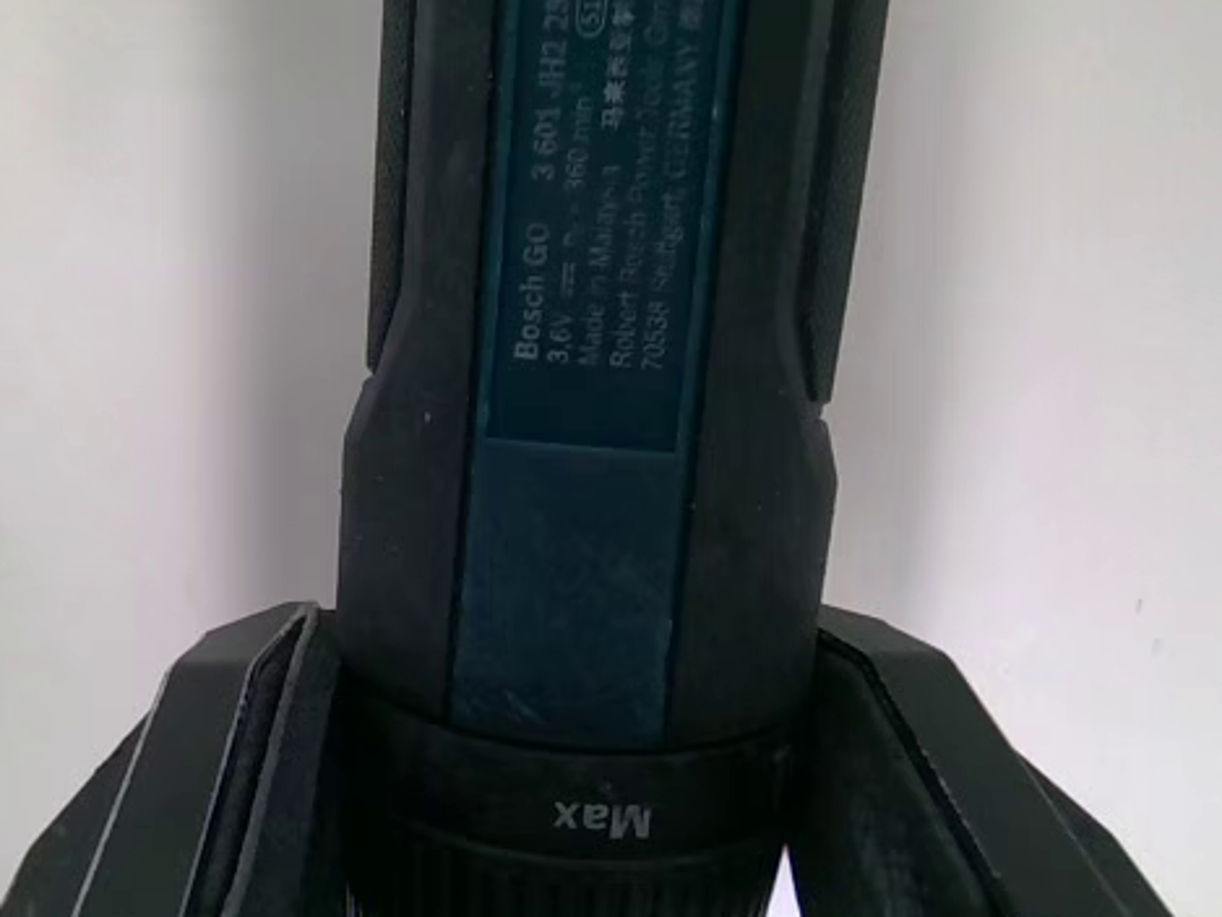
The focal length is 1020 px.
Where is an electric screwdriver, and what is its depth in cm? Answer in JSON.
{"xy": [626, 115], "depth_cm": 6.4}
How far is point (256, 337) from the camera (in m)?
0.135
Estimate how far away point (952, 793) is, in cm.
6.4
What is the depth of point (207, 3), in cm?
12.7
